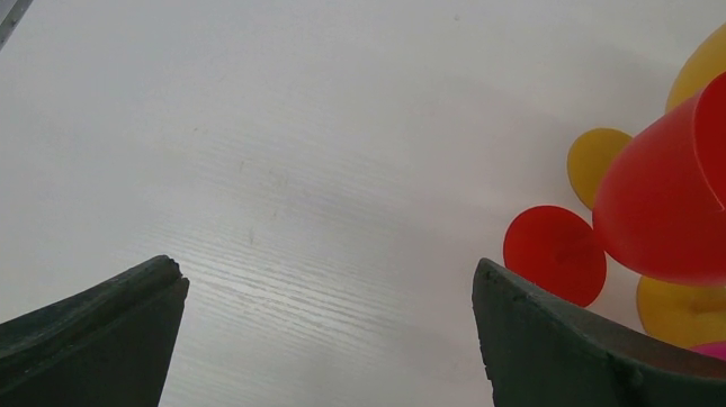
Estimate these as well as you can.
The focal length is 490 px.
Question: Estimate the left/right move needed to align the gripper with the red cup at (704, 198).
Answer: Right 13.3 cm.

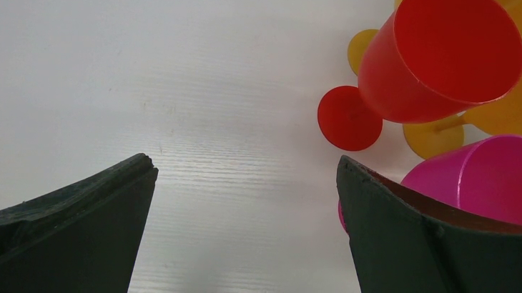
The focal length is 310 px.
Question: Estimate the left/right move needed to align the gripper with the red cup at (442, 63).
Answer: Right 13.9 cm.

